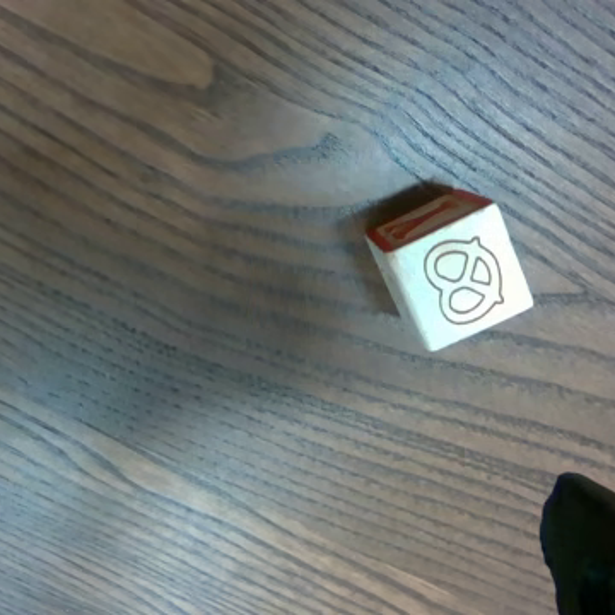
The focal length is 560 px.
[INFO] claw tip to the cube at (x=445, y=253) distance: 8.2 centimetres
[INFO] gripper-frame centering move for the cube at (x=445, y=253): right: 5.0 centimetres, up: 2.3 centimetres
